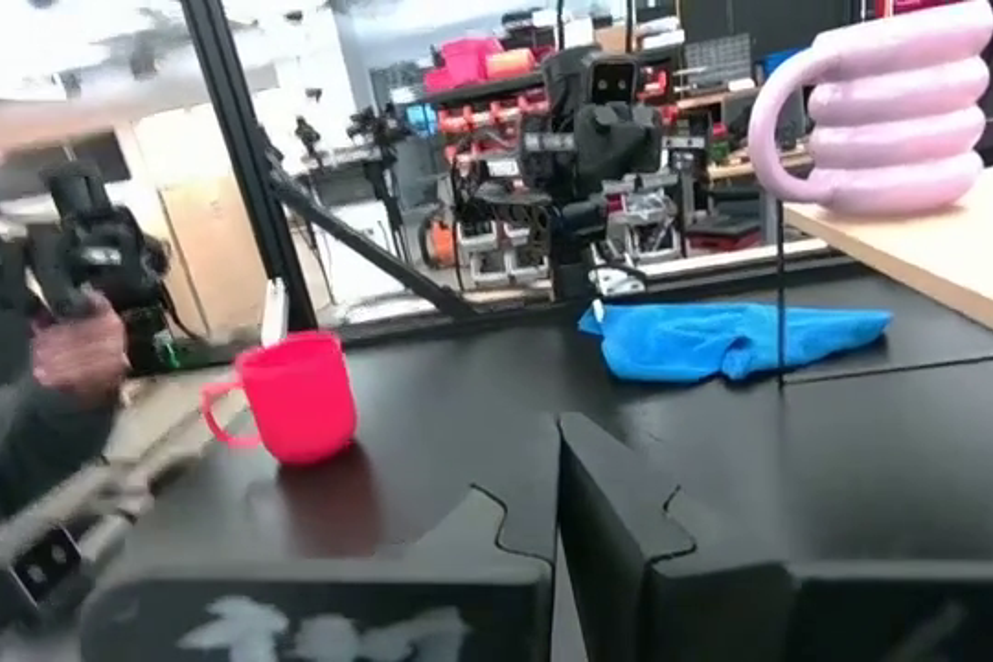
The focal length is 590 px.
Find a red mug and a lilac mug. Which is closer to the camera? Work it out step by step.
Red mug: at (295, 377), depth ≈ 47.0 cm
Lilac mug: at (894, 67), depth ≈ 30.9 cm
Compare the depths: 30.9 < 47.0
Answer: lilac mug
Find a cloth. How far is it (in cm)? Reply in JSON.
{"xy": [679, 342], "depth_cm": 54.9}
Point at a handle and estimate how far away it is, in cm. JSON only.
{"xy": [800, 70], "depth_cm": 32.4}
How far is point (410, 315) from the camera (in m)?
0.80
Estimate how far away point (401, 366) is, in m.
0.69
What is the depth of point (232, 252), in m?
3.85
